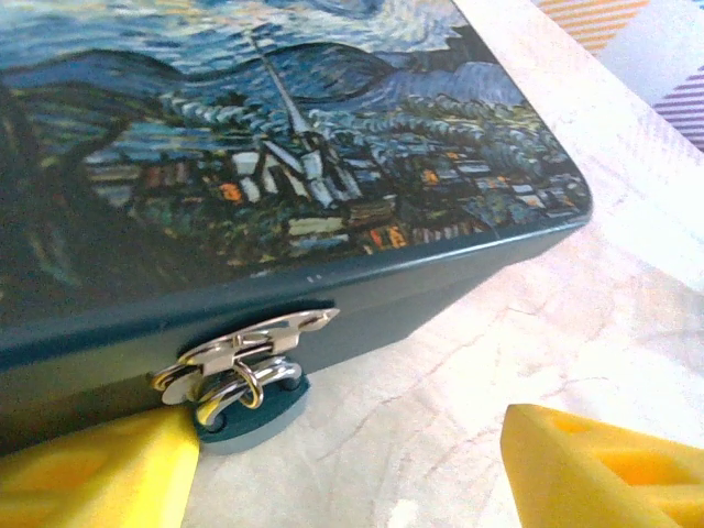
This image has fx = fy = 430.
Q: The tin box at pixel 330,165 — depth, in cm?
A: 7.4 cm
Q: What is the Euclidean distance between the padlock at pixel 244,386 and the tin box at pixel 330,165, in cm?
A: 4.6 cm
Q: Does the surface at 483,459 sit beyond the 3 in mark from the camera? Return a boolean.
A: True
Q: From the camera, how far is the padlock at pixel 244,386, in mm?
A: 85 mm
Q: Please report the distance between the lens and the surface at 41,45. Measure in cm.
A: 6.5 cm
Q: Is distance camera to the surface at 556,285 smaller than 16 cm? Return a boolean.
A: False
